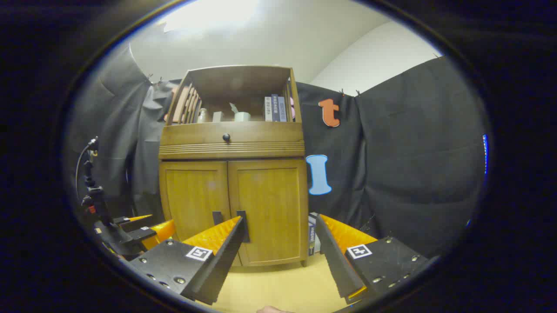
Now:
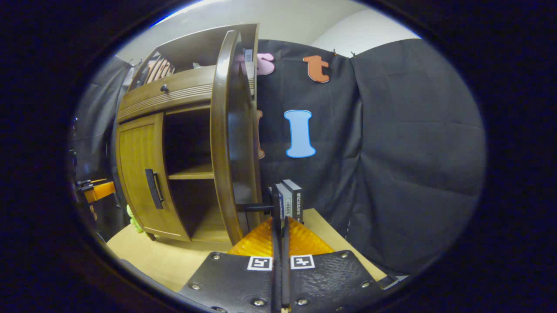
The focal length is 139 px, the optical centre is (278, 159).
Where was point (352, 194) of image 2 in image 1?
[360, 218]
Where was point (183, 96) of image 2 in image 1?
[249, 150]
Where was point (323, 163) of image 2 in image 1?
[337, 197]
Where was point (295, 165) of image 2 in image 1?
[316, 200]
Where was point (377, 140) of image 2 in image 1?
[379, 174]
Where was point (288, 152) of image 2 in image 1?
[310, 190]
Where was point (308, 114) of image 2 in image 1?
[324, 158]
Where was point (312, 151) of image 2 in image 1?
[329, 189]
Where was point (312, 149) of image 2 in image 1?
[328, 187]
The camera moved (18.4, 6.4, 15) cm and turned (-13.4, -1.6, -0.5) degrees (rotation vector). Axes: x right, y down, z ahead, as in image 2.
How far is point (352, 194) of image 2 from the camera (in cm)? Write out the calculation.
Same point in image 1: (360, 218)
Lens distortion: too large to triangulate
Estimated depth ~ 89.5 cm
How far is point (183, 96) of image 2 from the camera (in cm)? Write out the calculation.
Same point in image 1: (249, 150)
Lens distortion: too large to triangulate
Estimated depth ~ 28.8 cm
